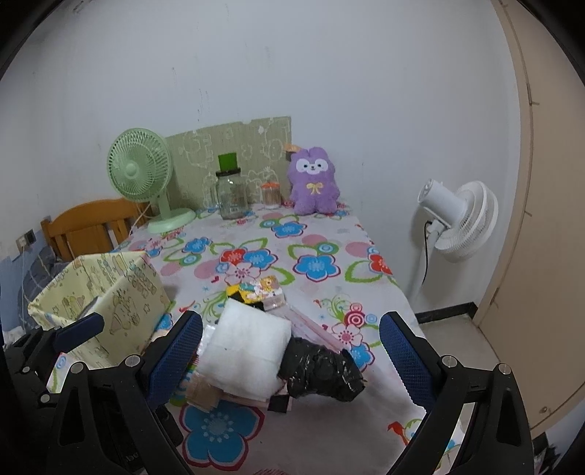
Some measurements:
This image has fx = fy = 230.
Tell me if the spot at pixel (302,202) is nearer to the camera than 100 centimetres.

Yep

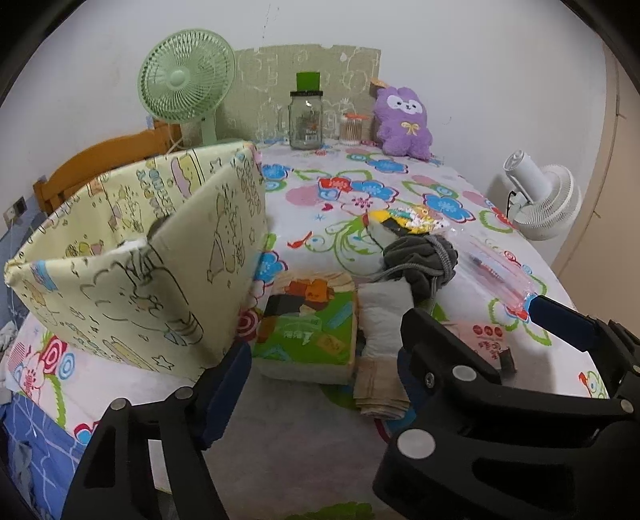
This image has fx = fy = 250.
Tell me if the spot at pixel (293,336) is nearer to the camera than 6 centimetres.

Nope

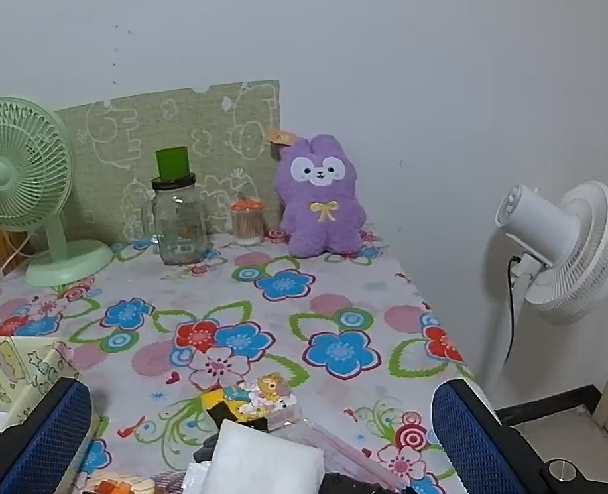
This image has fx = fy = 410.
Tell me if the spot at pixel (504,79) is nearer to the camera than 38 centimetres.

Nope

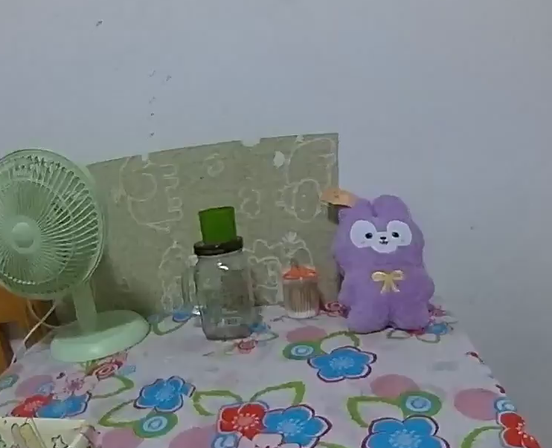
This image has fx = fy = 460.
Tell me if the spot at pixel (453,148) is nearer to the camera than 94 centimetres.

Yep

